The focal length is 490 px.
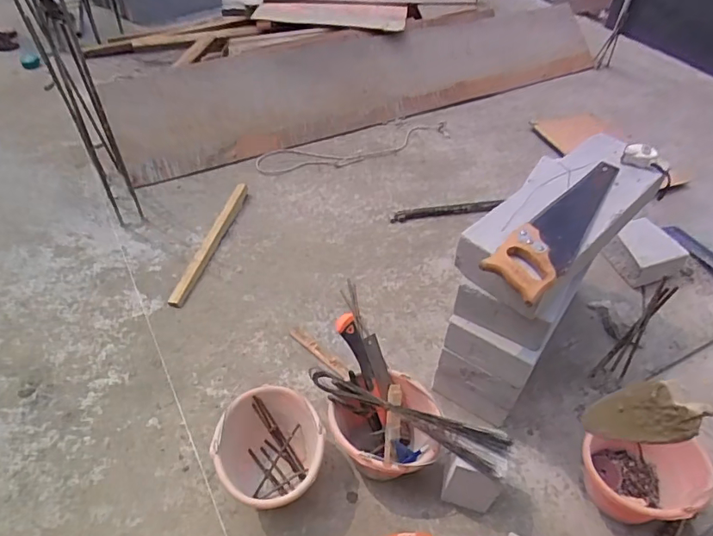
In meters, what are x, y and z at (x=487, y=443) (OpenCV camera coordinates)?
(0.268, 0.357, 1.002)

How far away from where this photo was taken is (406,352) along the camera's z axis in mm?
1426

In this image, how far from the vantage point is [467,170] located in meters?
2.015

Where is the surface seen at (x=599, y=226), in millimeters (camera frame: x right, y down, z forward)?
(513, -88, 1038)

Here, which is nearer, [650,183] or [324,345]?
[650,183]

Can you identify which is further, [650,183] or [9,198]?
[9,198]

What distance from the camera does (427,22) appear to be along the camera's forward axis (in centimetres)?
237.9

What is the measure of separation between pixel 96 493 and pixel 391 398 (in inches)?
27.92

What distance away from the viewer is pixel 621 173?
1172 mm

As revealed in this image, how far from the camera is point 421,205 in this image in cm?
186.0

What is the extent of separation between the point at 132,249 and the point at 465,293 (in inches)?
47.04

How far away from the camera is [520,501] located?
1139mm

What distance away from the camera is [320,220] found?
1819 mm

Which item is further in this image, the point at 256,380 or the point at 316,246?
the point at 316,246

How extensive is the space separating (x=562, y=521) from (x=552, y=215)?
0.696m

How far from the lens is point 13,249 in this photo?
1662 millimetres

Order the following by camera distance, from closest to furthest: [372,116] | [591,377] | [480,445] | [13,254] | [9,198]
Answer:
[480,445] → [591,377] → [13,254] → [9,198] → [372,116]

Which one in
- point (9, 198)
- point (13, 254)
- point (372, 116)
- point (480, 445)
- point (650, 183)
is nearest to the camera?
point (480, 445)

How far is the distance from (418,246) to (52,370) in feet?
3.813

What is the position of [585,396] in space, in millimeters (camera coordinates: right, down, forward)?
(619, 348, 1330)

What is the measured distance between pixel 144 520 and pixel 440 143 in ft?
5.697

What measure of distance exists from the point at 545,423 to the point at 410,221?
0.805 metres

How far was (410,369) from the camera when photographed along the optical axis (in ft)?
4.650
